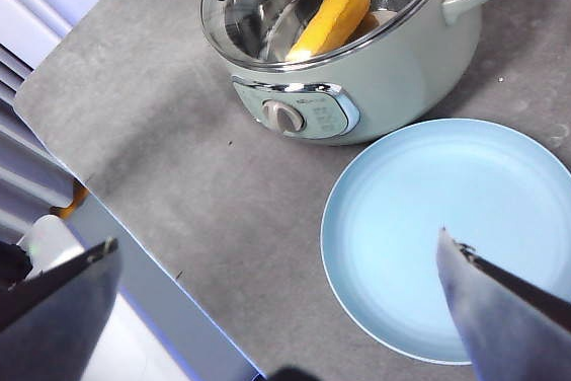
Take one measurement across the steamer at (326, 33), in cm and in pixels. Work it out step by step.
True size: about 24.8 cm
Opposite edges: (204, 33), (480, 33)
Size in the image = 480 - 204 = 276 px
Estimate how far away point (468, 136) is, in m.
0.397
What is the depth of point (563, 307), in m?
0.093
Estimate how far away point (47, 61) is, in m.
0.803
